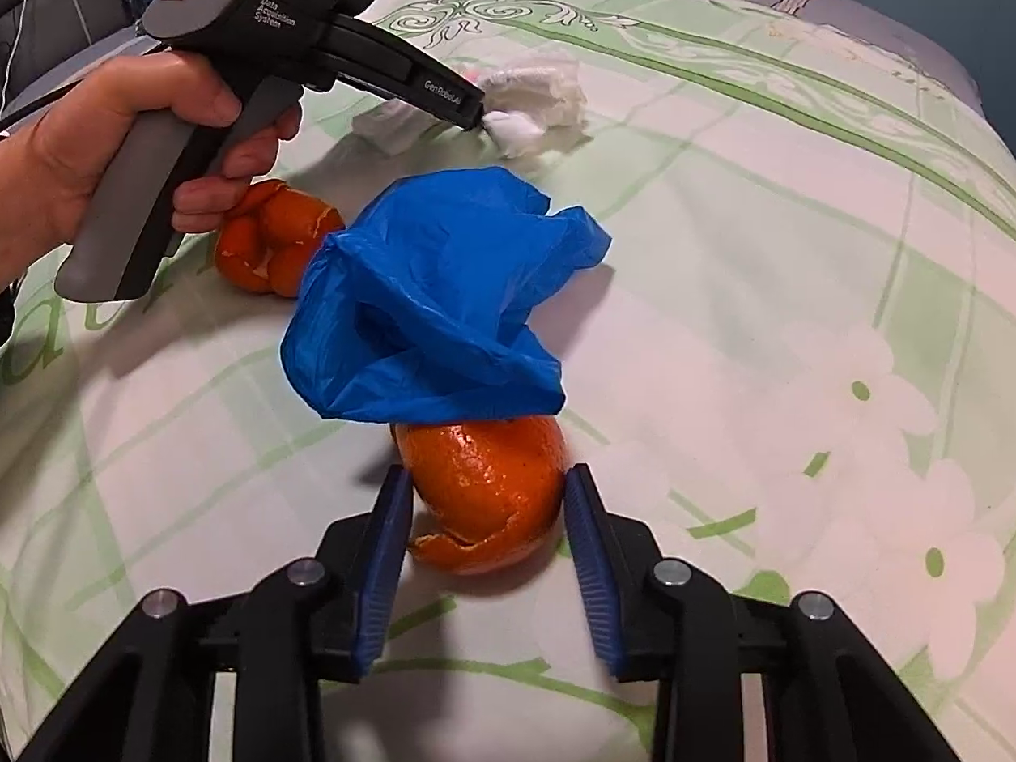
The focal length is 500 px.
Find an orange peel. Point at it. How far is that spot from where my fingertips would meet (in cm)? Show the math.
Where the fingertips would meet: pixel (495, 488), depth ~ 12.9 cm
Orange peel: pixel (487, 497), depth ~ 10.6 cm
Forward = object depth - fingertip depth = 10.6 - 12.9 = -2.3 cm
Right of the fingertips ~ -0.2 cm
Down from the fingertips ~ -0.4 cm
Distance = sqrt(forward**2 + right**2 + down**2) = sqrt((-2.3)**2 + (-0.2)**2 + (-0.4)**2) = 2.3 cm
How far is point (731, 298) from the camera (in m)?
0.174
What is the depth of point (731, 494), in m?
0.124
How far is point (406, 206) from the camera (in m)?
0.159
